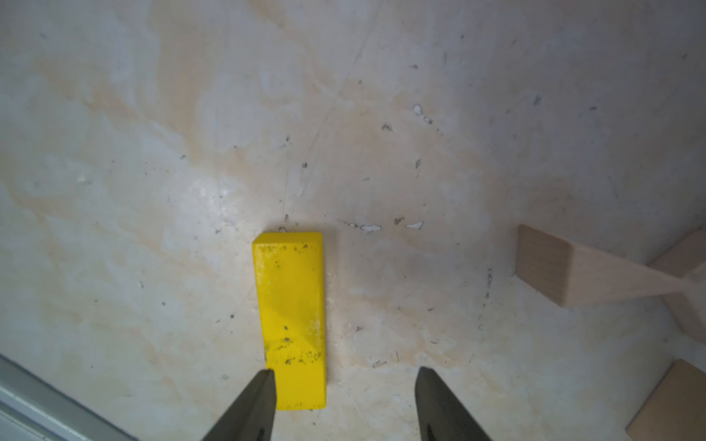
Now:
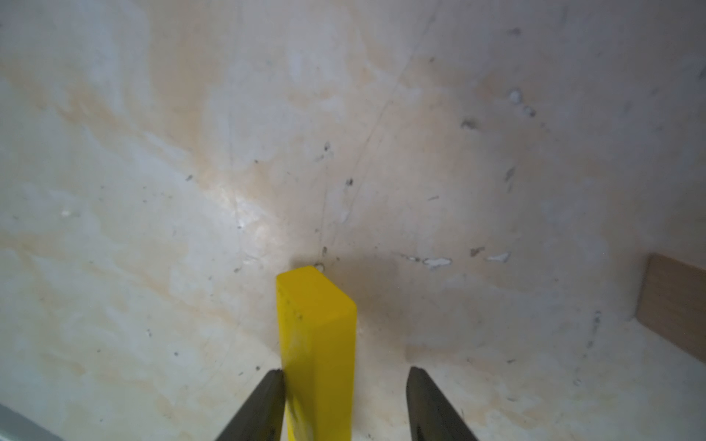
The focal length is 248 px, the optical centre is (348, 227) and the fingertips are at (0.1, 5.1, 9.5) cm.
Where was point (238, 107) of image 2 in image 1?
[222, 106]
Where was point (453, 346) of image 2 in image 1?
[386, 296]
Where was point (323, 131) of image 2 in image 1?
[285, 127]
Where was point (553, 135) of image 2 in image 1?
[445, 137]
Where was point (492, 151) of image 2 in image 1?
[404, 146]
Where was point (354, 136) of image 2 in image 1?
[307, 132]
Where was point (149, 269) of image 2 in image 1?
[145, 230]
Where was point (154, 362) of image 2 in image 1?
[144, 310]
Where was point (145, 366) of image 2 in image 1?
[136, 315]
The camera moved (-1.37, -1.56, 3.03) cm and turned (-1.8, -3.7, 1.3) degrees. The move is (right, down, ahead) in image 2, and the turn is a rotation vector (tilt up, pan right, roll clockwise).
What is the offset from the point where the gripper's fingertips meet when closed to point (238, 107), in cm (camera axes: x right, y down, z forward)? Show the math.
Same point in image 1: (222, 106)
Lens distortion: small
Corrected for the turn = (222, 106) rotated by (1.8, 3.7, -1.3) degrees = (237, 103)
Shift in y = 103 - 107 = -4 px, too small to triangulate
Depth by eye: about 7.6 cm
Right of the camera: about -3.4 cm
Down from the camera: about -3.4 cm
From the fingertips = (right, down, depth) - fingertips = (-3.4, -3.4, 7.6) - (0.1, 5.1, 9.5) = (-3.5, -8.5, -1.9) cm
Between the fingers? no
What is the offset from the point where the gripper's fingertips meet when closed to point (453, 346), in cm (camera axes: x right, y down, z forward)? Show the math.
Same point in image 1: (386, 296)
Lens distortion: small
Corrected for the turn = (386, 296) rotated by (1.8, 3.7, -1.3) degrees = (404, 287)
Shift in y = 287 - 346 = -59 px
Pixels from centre = 287 - 227 = 60 px
Depth = (focal length * move down - pixels from centre * move ahead) / shift = (248 * (-1.56) - 60 * 3.03) / (-59) = (-386.88 - 181.8) / (-59) = -568.68 / (-59) = 9.6 cm
Right of the camera: about 4.1 cm
Down from the camera: about 4.3 cm
From the fingertips = (right, down, depth) - fingertips = (4.1, 4.3, 9.6) - (0.1, 5.1, 9.5) = (4.0, -0.8, 0.1) cm
Between the fingers? maybe
